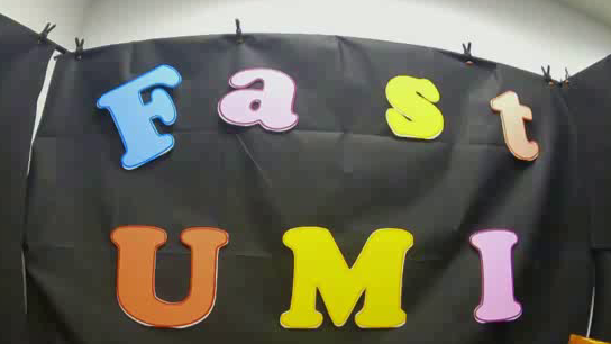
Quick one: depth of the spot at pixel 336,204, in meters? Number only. 0.889
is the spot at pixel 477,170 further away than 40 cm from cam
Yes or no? yes
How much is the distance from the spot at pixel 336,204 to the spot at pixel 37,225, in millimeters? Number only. 804
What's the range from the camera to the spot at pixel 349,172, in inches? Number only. 36.0
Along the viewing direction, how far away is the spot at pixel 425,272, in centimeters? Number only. 84.8
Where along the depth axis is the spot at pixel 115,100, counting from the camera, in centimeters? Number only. 93.6
